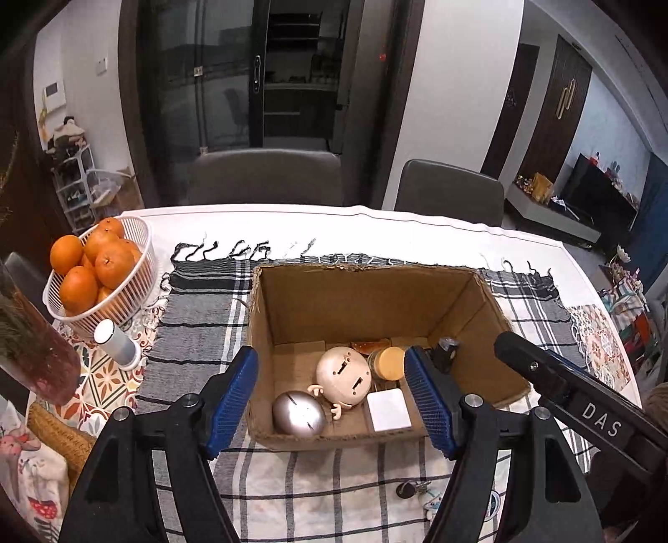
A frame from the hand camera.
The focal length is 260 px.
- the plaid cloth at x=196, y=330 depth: 33.4cm.
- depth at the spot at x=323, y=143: 278.4cm.
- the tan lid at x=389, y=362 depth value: 28.1cm.
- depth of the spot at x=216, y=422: 6.5cm.
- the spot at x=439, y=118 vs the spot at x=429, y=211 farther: The spot at x=439, y=118.
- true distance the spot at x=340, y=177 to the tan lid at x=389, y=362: 43.7cm.
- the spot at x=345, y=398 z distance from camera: 26.2cm.
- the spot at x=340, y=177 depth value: 55.6cm.
